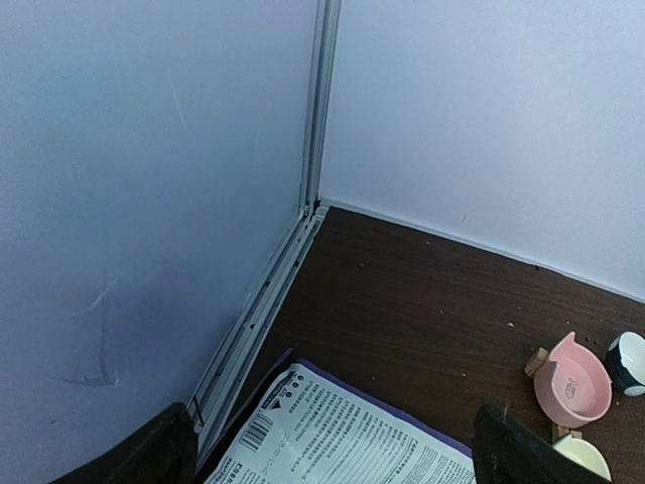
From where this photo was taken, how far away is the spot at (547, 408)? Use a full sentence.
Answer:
Seen from the camera, the spot at (547, 408) lies at a depth of 35.9 cm.
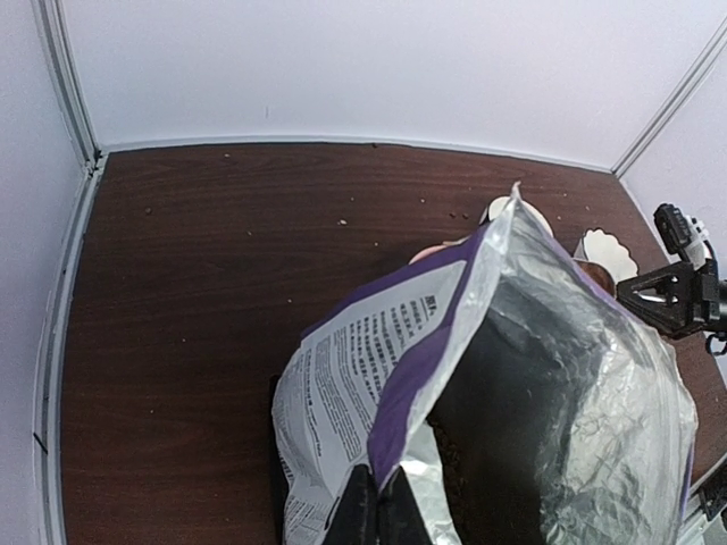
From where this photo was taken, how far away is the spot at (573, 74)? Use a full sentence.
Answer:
Seen from the camera, the spot at (573, 74) lies at a depth of 58.1 cm.
